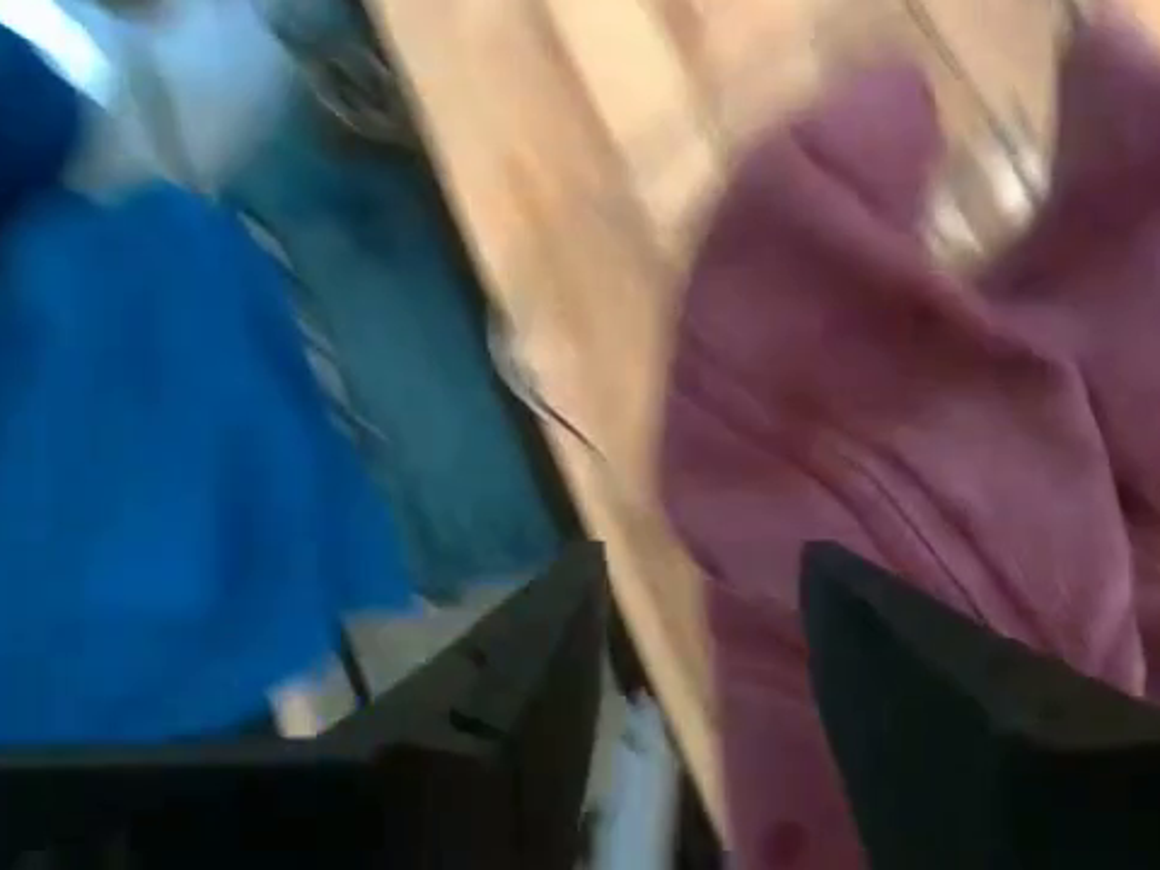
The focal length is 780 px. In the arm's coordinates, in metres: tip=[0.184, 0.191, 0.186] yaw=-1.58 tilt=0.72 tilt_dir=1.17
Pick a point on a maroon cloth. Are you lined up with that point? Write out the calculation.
Maroon cloth: pixel (1086, 433)
Where the gripper would land if lowered straight down: (1030, 450)
Gap right in the image ≈ 0.014 m
Gap up in the image ≈ 0.006 m
Image right, in the arm's axes = (cos(yaw), sin(yaw)) = (cos(-1.58), sin(-1.58)) = (-0.009, -1.000)
Image up, in the arm's axes = (-sin(yaw), cos(yaw)) = (1.000, -0.009)
Move = gap right · image right + gap up · image up = 0.014 · (-0.009, -1.000) + 0.006 · (1.000, -0.009) = (0.006, -0.014) m
New position = tip + move = (0.184, 0.191) + (0.006, -0.014) = (0.190, 0.177) m
Distance to move = √(0.006² + (-0.014)²) = 0.015 m
Lined up (within 0.02 m)? 0.015 < 0.02, so yes
